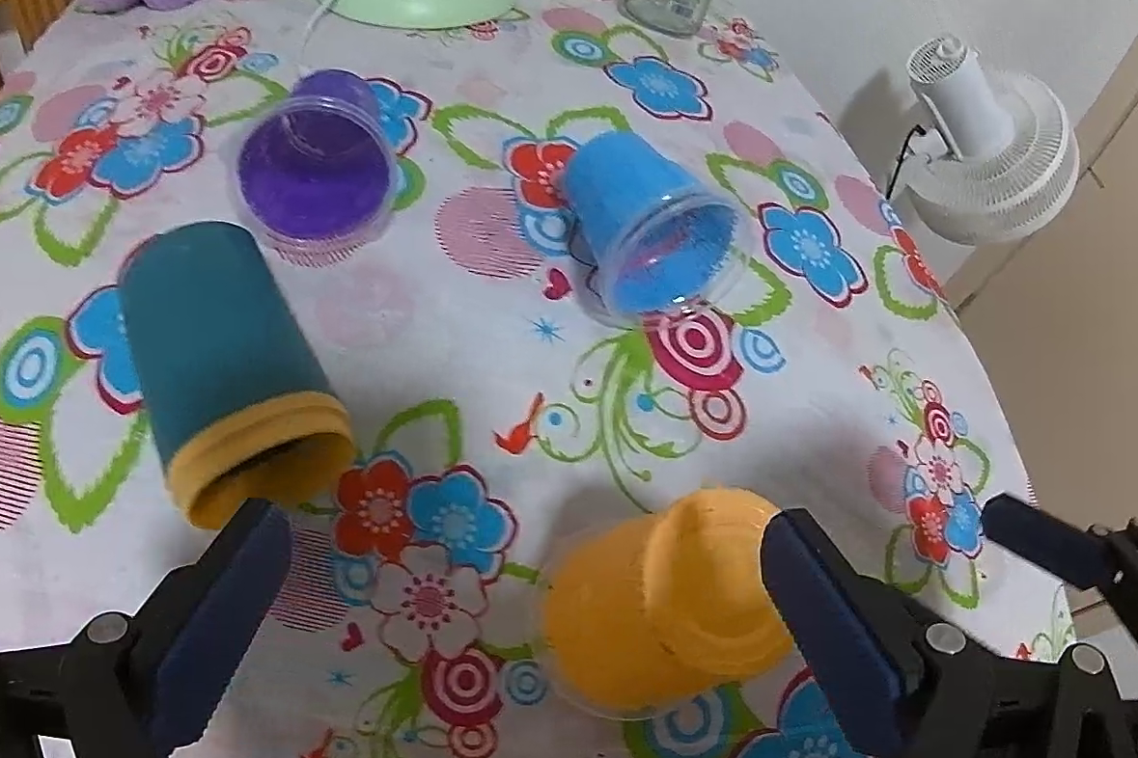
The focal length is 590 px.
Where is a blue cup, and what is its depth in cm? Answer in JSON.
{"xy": [613, 197], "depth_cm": 25.1}
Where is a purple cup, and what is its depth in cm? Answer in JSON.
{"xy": [319, 167], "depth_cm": 29.6}
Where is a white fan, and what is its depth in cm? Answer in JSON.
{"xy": [1005, 175], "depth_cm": 53.8}
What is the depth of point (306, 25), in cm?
38.2
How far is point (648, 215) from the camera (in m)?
0.23
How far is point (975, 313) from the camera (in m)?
1.06
